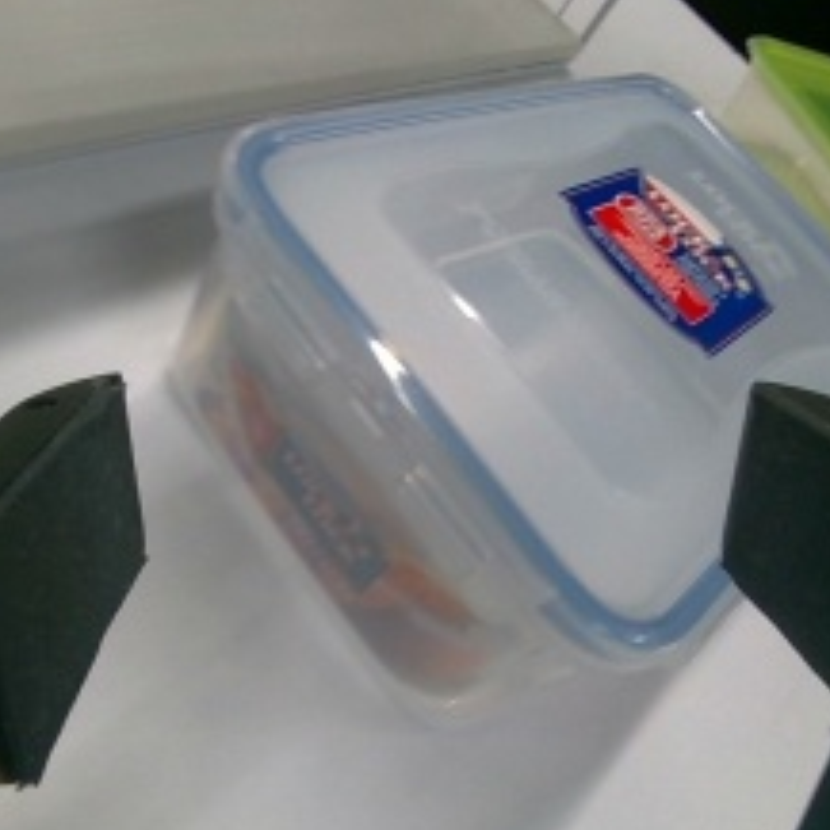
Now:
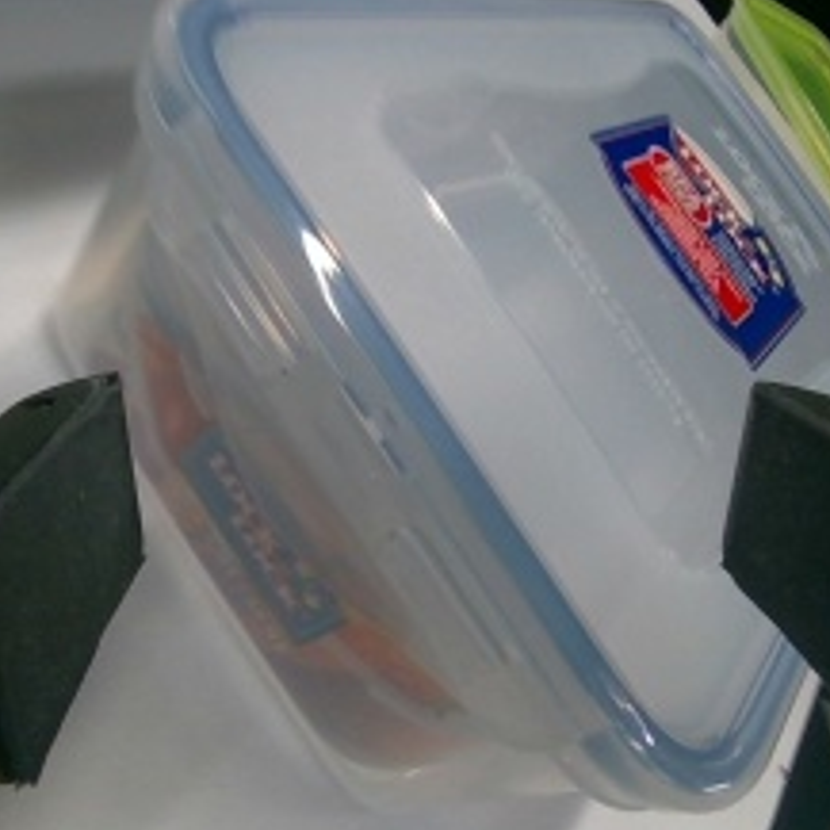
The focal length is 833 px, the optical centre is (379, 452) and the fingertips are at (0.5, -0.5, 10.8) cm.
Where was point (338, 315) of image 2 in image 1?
[353, 337]
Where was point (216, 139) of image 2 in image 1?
[265, 231]
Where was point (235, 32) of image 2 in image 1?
[277, 158]
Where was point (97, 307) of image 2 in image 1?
[201, 359]
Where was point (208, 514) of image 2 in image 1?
[288, 499]
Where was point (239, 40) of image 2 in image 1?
[280, 163]
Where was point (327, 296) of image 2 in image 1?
[345, 320]
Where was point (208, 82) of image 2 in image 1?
[257, 194]
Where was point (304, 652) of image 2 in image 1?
[365, 597]
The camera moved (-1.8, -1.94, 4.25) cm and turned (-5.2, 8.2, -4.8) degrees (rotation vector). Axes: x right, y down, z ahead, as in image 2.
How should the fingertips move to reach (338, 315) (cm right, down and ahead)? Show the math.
Same point in image 1: (353, 337)
Lens distortion: small
Without the rotation = (353, 337) rotated by (5.2, -8.2, 4.8) degrees = (244, 250)
Parallax in x = 244 − 338 = -94 px
Pixels from centre = 244 − 379 = -135 px
Depth = (focal length × move right − pixels from centre × move ahead) / parallax = (833 × (-1.8) − (-135) × 4.25) / (-94) = (-1499.4 − (-573.75)) / (-94) = -925.65 / (-94) = 9.8 cm
Right of the camera = (x − centre x) × depth / focal length = (338 − 379) × 9.8 / 833 = -0.5 cm
Down from the camera = (y − centre y) × depth / focal length = (315 − 452) × 9.8 / 833 = -1.6 cm
From the fingertips = (right, down, depth) − fingertips = (-0.5, -1.6, 9.8) − (0.5, -0.5, 10.8) = (-1.0, -1.1, -1.0) cm
If I closed now, would that point be between the fingertips? maybe
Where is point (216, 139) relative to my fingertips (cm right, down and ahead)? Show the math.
Same point in image 1: (265, 231)
Lens distortion: small
Without the rotation = (265, 231) rotated by (5.2, -8.2, 4.8) degrees = (159, 125)
Parallax in x = 159 − 216 = -57 px
Pixels from centre = 159 − 379 = -220 px
Depth = (focal length × move right − pixels from centre × move ahead) / parallax = (833 × (-1.8) − (-220) × 4.25) / (-57) = (-1499.4 − (-935)) / (-57) = -564.4 / (-57) = 9.9 cm
Right of the camera = (x − centre x) × depth / focal length = (216 − 379) × 9.9 / 833 = -1.9 cm
Down from the camera = (y − centre y) × depth / focal length = (139 − 452) × 9.9 / 833 = -3.7 cm
From the fingertips = (right, down, depth) − fingertips = (-1.9, -3.7, 9.9) − (0.5, -0.5, 10.8) = (-2.4, -3.2, -0.9) cm
If I closed now, would that point be between the fingertips? no
